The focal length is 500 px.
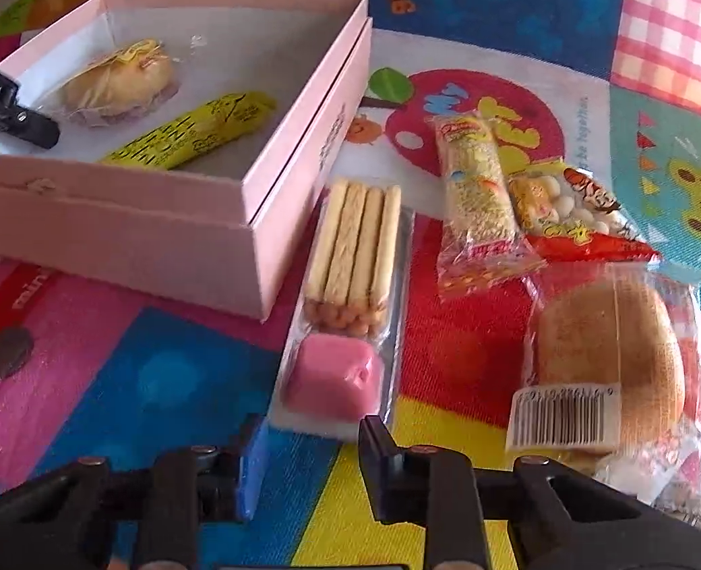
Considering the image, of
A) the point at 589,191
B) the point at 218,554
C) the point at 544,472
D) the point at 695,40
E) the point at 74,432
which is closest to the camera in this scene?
the point at 544,472

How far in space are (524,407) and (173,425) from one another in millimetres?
123

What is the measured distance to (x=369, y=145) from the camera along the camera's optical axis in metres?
0.281

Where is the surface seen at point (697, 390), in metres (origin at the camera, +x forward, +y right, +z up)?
(0.144, 0.123, -0.035)

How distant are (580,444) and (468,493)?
8.6 centimetres

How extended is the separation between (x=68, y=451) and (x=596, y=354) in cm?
19.3

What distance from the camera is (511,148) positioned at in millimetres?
289

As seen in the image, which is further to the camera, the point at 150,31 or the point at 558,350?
the point at 150,31

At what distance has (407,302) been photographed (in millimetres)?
211

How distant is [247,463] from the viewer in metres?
0.099

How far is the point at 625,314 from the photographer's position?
6.44 inches

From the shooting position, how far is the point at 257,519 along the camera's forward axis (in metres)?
0.151

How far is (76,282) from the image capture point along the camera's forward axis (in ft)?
0.683

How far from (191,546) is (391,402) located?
0.127 m

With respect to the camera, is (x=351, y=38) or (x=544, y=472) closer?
(x=544, y=472)

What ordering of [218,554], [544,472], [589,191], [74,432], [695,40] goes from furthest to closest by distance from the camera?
[695,40], [589,191], [74,432], [218,554], [544,472]

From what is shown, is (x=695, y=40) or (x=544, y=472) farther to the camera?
(x=695, y=40)

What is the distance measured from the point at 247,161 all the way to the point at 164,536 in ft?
0.747

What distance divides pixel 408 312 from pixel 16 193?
172 mm

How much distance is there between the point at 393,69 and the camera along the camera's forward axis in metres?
0.339

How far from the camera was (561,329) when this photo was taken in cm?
17.2

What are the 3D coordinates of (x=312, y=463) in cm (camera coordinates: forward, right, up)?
(16.5, -1.3, -6.1)

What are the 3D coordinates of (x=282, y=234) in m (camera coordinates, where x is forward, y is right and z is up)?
(0.194, -0.026, 0.020)
